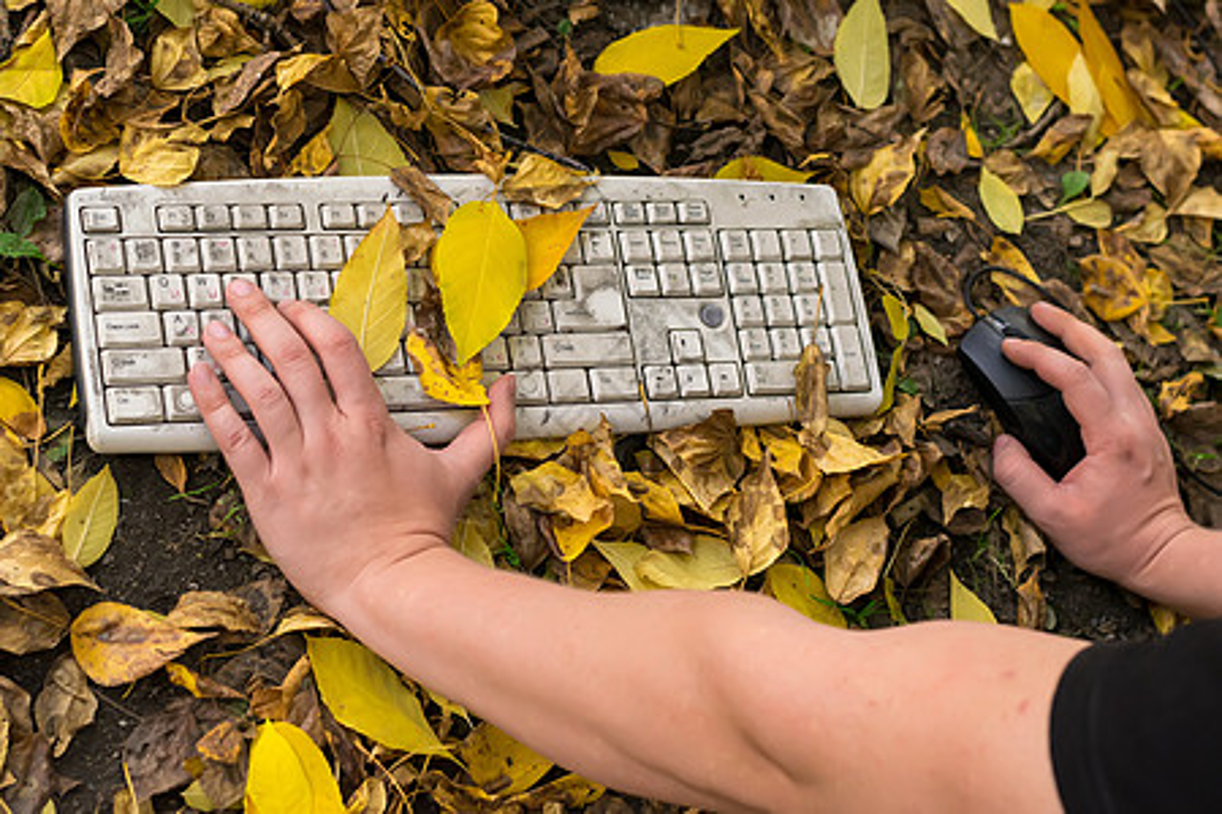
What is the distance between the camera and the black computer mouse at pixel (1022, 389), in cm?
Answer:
121.3 cm
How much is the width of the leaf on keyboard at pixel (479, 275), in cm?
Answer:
5.1 cm
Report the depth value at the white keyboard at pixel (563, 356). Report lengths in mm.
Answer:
1147 mm
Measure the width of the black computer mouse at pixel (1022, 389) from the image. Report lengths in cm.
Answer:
5.6 cm
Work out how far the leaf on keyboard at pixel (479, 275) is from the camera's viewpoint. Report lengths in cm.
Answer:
112.0 cm
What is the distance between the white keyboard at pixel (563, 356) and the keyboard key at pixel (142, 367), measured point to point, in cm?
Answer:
23.3 cm
